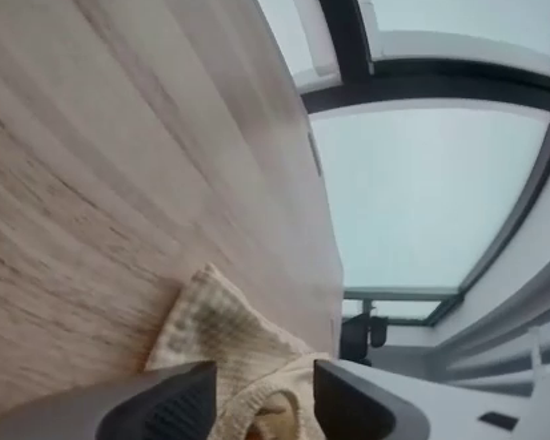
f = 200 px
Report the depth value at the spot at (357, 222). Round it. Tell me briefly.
45 inches from the camera.

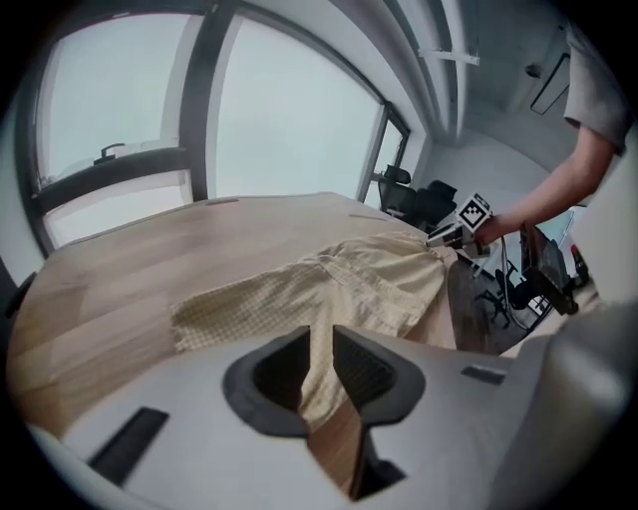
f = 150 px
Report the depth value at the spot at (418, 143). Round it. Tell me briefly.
68 inches from the camera.

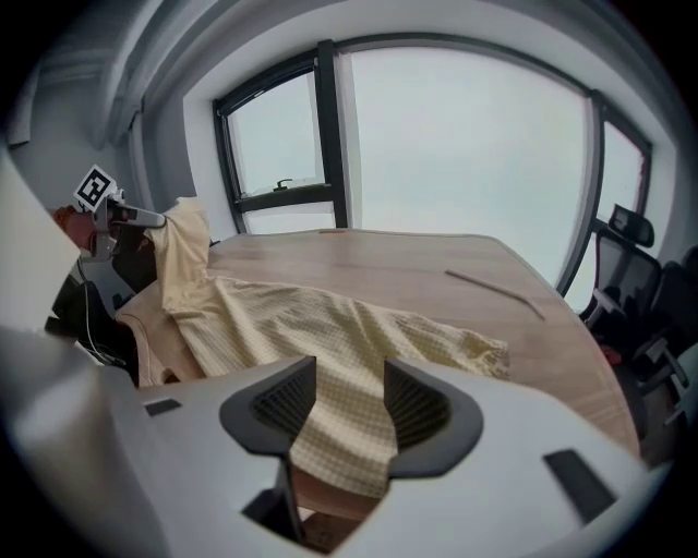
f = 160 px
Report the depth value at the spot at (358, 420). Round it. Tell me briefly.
5 inches from the camera.

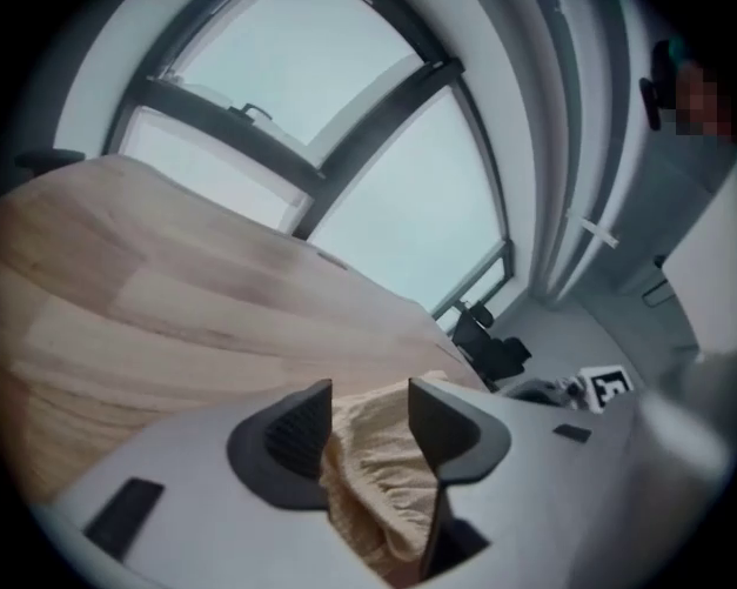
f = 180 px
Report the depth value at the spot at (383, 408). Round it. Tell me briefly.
8 inches from the camera.

